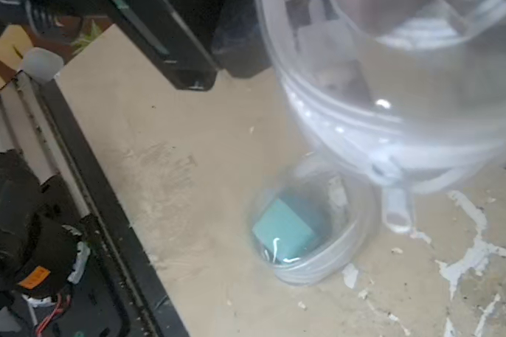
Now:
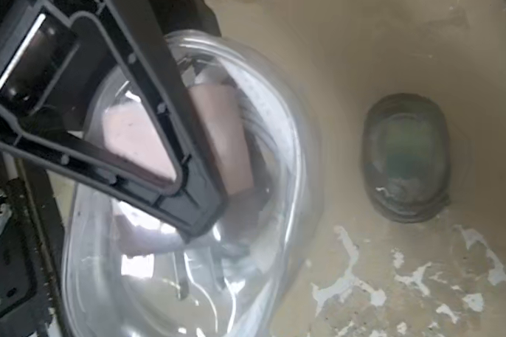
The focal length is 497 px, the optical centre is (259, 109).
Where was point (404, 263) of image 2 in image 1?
out of view
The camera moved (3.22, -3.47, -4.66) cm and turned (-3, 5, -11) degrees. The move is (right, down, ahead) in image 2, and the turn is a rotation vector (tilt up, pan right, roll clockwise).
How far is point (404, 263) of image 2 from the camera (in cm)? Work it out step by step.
Same point in image 1: out of view, so can't triangulate
Estimated depth: about 41.4 cm
